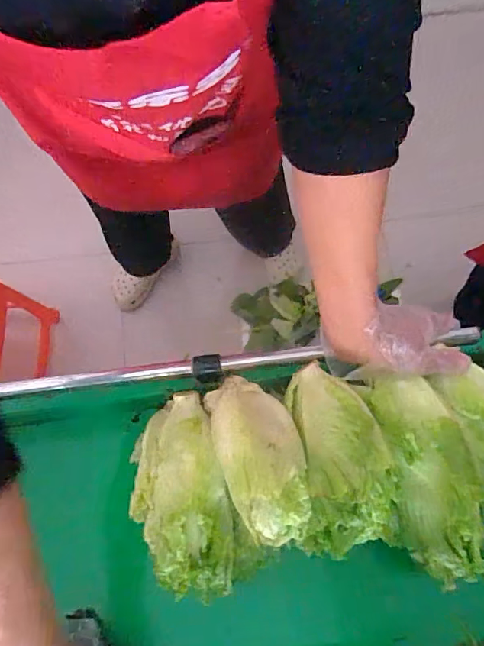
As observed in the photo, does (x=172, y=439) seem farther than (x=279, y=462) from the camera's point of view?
Yes

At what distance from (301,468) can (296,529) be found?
54 millimetres

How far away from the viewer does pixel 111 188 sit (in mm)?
729

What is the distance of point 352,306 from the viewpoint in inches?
16.53

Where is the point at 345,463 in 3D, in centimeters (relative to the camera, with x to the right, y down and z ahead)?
(9.2, 12.5, 40.7)

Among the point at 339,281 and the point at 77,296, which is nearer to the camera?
the point at 339,281

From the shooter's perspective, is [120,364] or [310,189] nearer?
[310,189]

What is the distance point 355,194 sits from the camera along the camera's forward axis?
36.6 cm

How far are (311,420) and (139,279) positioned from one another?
0.928 m

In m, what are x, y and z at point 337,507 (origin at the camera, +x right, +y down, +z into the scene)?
(0.085, 0.164, 0.407)

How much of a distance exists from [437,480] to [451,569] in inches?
2.88

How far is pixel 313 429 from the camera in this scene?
0.437 m

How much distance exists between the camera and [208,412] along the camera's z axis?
48.5 centimetres

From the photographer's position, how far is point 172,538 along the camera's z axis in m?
0.401

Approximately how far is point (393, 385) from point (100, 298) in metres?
1.007

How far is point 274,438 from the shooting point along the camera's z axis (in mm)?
426

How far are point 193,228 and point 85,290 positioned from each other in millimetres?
355

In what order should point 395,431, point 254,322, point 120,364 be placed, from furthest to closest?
point 120,364 > point 254,322 > point 395,431

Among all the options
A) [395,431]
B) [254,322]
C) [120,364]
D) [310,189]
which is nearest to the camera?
[310,189]

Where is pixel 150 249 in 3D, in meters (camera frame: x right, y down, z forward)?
(-0.248, -0.200, 1.245)

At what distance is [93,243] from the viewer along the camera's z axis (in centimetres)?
129.5

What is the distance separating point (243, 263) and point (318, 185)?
97.8 cm

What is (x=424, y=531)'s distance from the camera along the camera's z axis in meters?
0.411
